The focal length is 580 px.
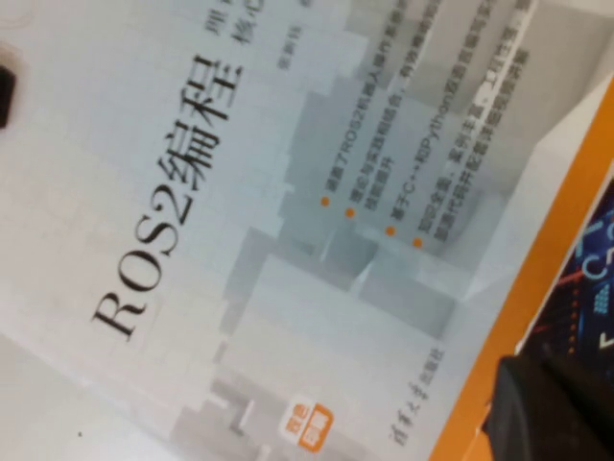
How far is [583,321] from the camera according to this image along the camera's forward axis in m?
0.163

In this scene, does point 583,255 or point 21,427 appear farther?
point 21,427

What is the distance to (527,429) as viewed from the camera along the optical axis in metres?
0.090

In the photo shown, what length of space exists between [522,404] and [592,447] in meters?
0.016

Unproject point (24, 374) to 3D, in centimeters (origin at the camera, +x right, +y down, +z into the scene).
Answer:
(-16.6, 7.8, 34.8)

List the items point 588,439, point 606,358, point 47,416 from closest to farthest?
point 588,439
point 606,358
point 47,416

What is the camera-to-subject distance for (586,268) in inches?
6.40

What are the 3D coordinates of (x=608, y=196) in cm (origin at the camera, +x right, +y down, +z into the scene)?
(8.3, -1.3, 16.0)

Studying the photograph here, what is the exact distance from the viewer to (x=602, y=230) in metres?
0.161

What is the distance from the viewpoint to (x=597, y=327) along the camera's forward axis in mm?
162

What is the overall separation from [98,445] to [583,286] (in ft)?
0.878

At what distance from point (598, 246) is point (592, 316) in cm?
1.9

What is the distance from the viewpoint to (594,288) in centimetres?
16.2

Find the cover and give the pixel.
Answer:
(288, 239)

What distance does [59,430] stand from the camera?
33.5 cm

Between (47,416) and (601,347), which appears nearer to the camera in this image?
(601,347)

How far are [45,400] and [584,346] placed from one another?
0.968ft

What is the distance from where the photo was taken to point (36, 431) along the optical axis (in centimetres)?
34.3
